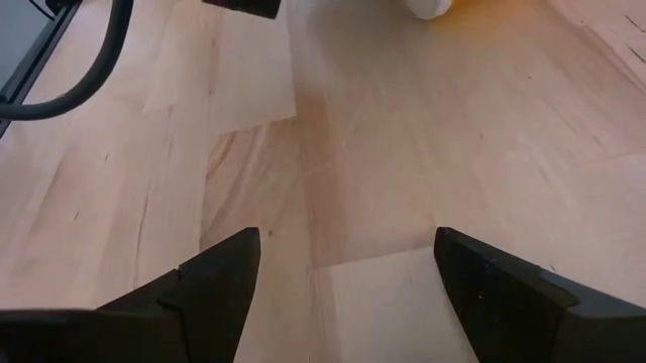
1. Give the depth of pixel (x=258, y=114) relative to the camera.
approx. 0.168 m
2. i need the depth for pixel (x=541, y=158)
approx. 0.122 m
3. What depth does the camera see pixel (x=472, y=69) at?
approx. 0.154 m
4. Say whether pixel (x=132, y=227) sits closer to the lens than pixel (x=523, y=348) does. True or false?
false
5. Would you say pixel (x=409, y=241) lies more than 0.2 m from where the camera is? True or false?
false
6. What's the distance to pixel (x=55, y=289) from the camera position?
approx. 0.135 m
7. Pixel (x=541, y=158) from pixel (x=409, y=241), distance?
approx. 0.060 m
